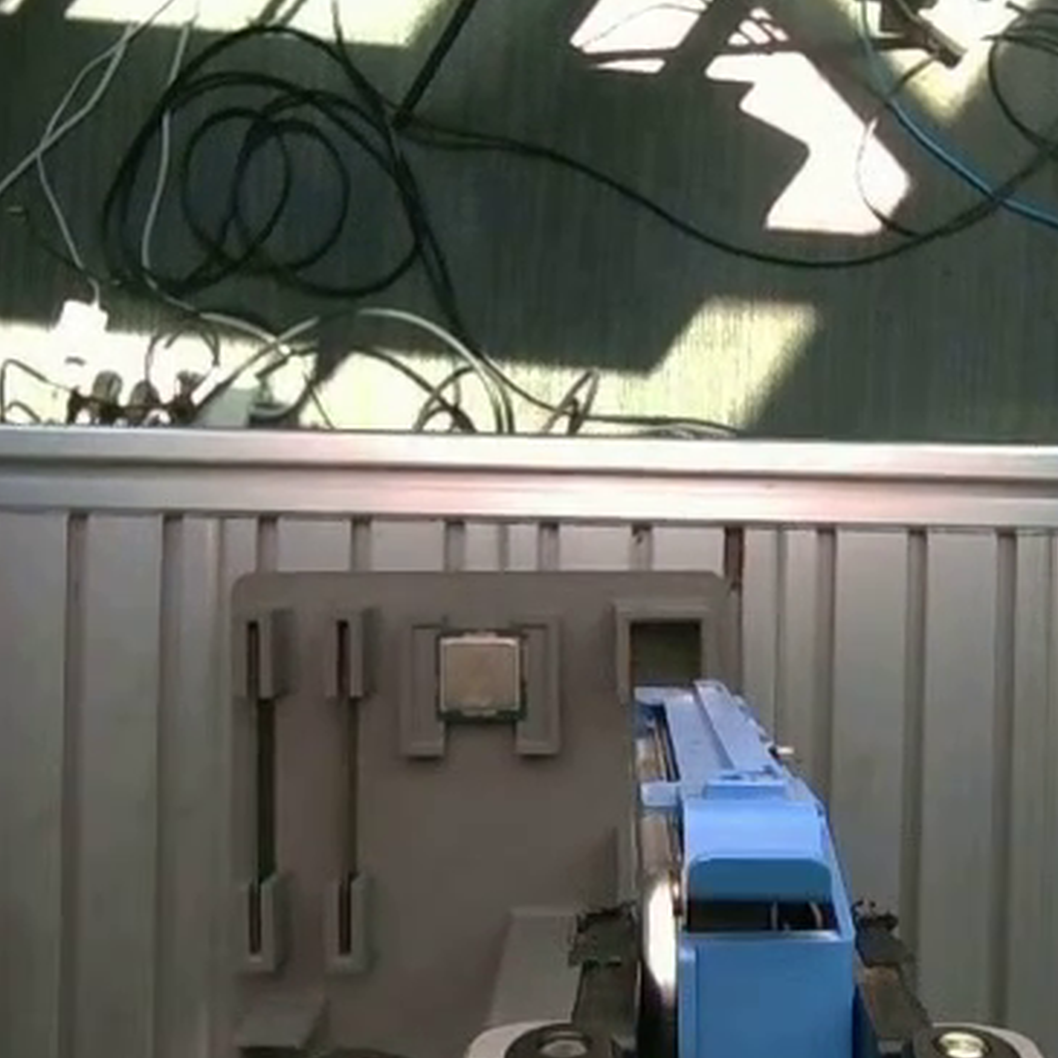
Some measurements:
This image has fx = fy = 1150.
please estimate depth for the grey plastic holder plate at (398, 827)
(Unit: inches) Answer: 18.7 inches.
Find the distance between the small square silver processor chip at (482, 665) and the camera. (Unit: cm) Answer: 46.6 centimetres.
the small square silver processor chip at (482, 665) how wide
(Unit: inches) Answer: 1.3 inches.
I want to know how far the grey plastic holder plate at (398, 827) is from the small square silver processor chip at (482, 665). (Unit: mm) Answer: 78 millimetres.
